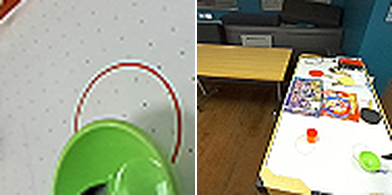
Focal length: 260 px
**Pixel x=38, y=81 and the green bowl located at x=119, y=170: which is further from the camera?
a) the green bowl located at x=119, y=170
b) pixel x=38, y=81**
b) pixel x=38, y=81

**quick q: pixel x=41, y=10 under 200 mm from the cam?
a) No
b) Yes**
a) No

**Distance of pixel x=95, y=50 relative to pixel x=64, y=21?
a) 74 mm
b) 39 mm**
a) 74 mm

**Compare the depth of pixel x=64, y=21 and pixel x=95, y=50. Which is farther?
a) pixel x=64, y=21
b) pixel x=95, y=50**
a) pixel x=64, y=21

